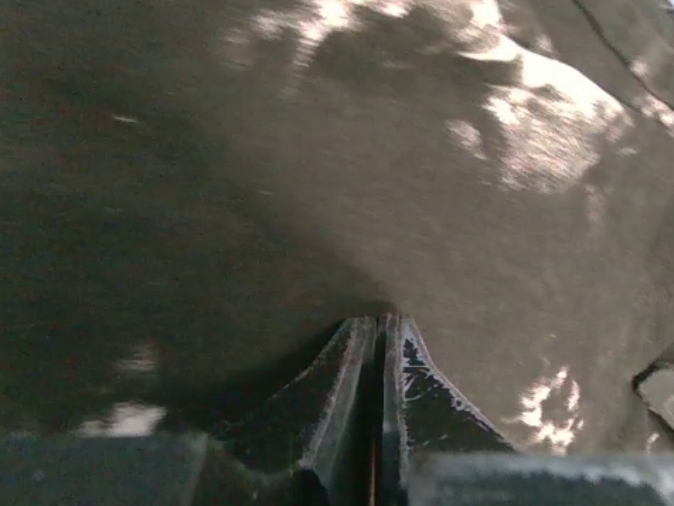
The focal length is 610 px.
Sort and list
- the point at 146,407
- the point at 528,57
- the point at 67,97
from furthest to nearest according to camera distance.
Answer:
the point at 528,57 → the point at 146,407 → the point at 67,97

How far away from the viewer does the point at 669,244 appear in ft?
0.68

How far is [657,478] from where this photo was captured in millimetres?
31

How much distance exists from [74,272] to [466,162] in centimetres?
8.7

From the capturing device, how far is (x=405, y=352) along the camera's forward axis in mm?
113

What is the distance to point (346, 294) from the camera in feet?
0.45

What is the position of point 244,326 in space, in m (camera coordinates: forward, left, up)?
(0.124, 0.018, -0.014)

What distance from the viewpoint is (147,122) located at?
0.10m

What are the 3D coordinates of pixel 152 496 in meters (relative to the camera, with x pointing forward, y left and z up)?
(0.034, 0.009, -0.013)

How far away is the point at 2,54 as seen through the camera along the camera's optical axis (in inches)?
3.51

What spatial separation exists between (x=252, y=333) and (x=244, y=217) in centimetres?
2.4

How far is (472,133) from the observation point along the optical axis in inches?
5.55

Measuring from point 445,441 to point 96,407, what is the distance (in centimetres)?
6.6

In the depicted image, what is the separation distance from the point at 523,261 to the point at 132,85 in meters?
0.11

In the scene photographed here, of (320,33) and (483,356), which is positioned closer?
(320,33)

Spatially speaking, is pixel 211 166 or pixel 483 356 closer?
pixel 211 166

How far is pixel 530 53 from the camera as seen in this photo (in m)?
0.14

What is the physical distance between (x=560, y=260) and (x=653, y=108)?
0.06m

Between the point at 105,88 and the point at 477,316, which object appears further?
the point at 477,316

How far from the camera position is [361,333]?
126 millimetres

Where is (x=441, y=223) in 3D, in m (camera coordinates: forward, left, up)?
(0.145, -0.025, 0.007)

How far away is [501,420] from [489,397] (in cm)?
1.0

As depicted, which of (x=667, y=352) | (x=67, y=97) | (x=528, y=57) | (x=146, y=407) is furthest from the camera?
(x=667, y=352)
